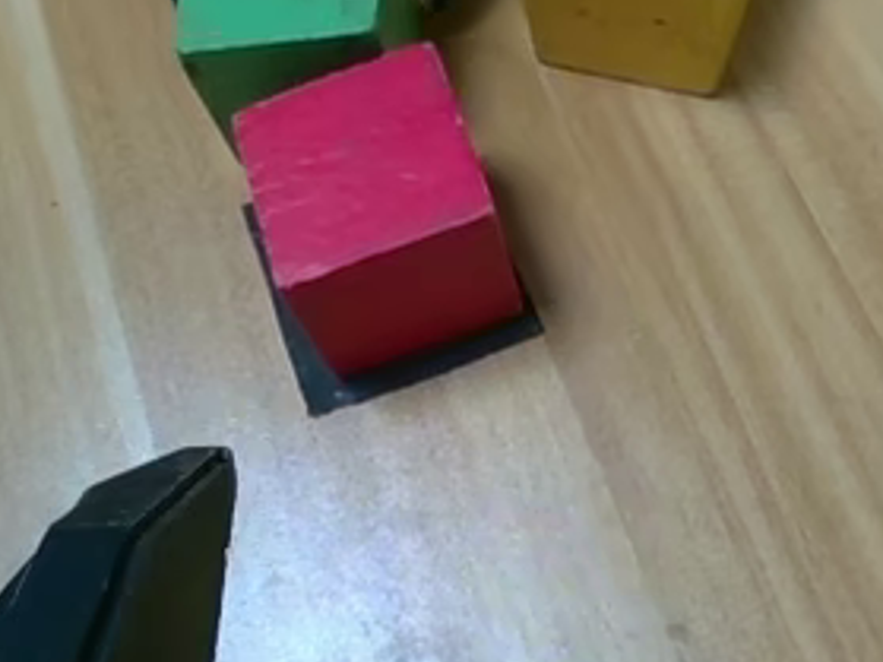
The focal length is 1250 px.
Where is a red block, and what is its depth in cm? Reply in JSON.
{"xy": [371, 197], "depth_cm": 21.6}
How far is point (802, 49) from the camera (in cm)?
26.0
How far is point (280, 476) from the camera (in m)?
0.24
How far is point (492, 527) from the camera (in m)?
0.23
